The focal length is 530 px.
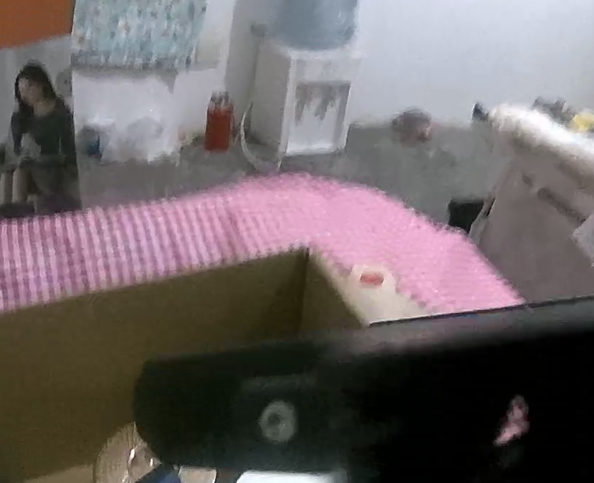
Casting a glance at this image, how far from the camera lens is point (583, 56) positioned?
2383 millimetres

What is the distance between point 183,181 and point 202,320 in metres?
1.38

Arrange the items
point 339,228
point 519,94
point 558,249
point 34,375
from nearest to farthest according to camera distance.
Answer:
point 34,375
point 339,228
point 558,249
point 519,94

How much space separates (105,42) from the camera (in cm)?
157.3

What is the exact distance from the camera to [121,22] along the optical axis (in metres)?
1.56

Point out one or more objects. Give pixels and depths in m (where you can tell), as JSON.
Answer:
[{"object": "shiny metallic disc", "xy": [132, 469]}, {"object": "pink checked cloth", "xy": [146, 247], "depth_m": 0.418}, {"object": "water dispenser", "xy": [311, 97]}]

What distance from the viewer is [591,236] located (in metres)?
0.60

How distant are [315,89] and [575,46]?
1.54m

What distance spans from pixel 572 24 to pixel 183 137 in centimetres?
192.3

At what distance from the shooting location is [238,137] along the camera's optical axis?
73.63 inches

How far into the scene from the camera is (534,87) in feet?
7.75

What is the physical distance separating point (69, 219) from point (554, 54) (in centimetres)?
253.9

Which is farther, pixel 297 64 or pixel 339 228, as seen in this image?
pixel 297 64

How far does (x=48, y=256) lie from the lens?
1.275ft

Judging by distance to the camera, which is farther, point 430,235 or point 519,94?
point 519,94

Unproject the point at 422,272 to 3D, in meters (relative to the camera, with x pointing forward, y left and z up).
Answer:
(0.440, -0.105, -0.025)

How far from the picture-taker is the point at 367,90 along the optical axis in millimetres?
2057

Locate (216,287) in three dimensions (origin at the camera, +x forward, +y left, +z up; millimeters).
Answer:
(247, 37, -21)
